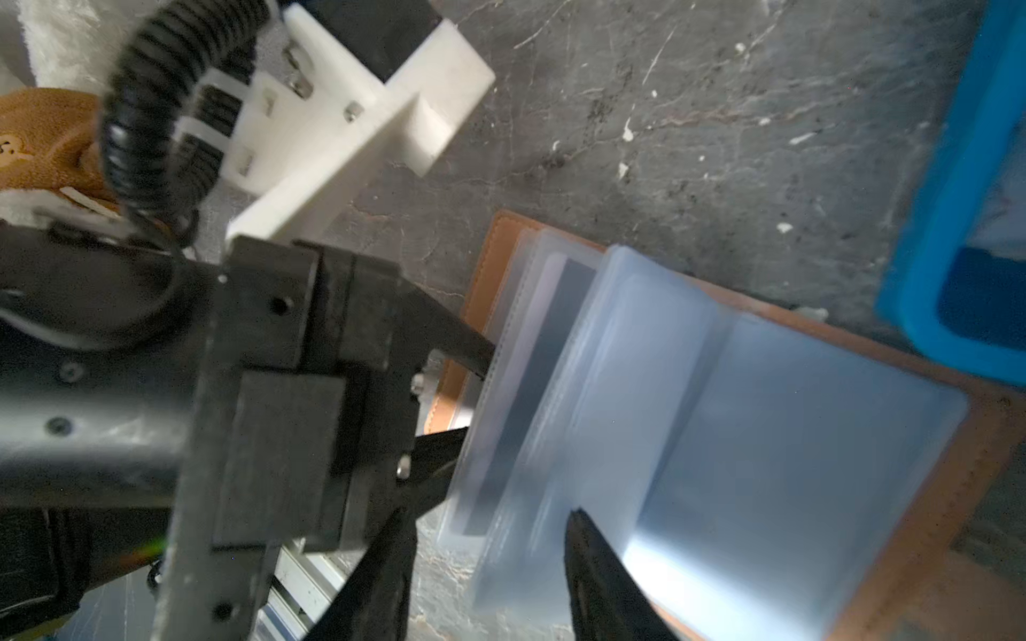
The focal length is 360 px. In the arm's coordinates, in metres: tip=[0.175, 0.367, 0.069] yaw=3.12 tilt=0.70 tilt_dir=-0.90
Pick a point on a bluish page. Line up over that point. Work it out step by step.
Bluish page: at (776, 443)
Spot straight below the gripper: (560, 465)
Error right in the picture ≈ 0.070 m
Error up in the picture ≈ 0.018 m
Picture right, in the arm's axes = (cos(yaw), sin(yaw)) = (cos(3.12), sin(3.12)) = (-1.000, 0.022)
Picture up, in the arm's axes = (-sin(yaw), cos(yaw)) = (-0.022, -1.000)
Move = error right × picture right + error up × picture up = 0.070 × (-1.000, 0.022) + 0.018 × (-0.022, -1.000) = (-0.070, -0.016) m
Goal = tip + move = (0.175, 0.367) + (-0.070, -0.016) = (0.105, 0.351) m
Length of the move = √((-0.070)² + (-0.016)²) = 0.072 m
Lined up already (within 0.02 m)? 0.072 ≥ 0.02, so no
